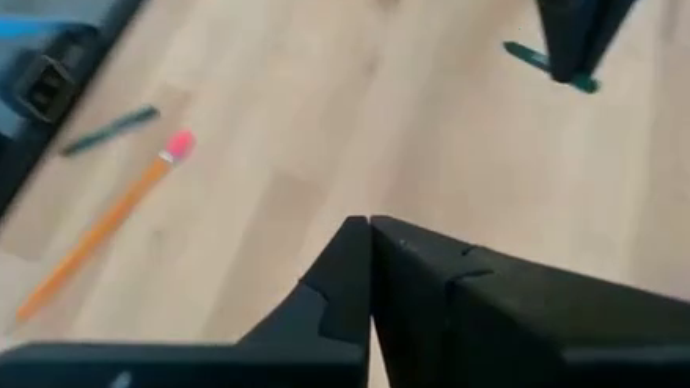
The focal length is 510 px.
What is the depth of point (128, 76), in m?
0.468
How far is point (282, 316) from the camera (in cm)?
6.6
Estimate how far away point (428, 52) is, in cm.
47.0
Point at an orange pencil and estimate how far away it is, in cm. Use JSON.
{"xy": [183, 140], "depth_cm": 43.5}
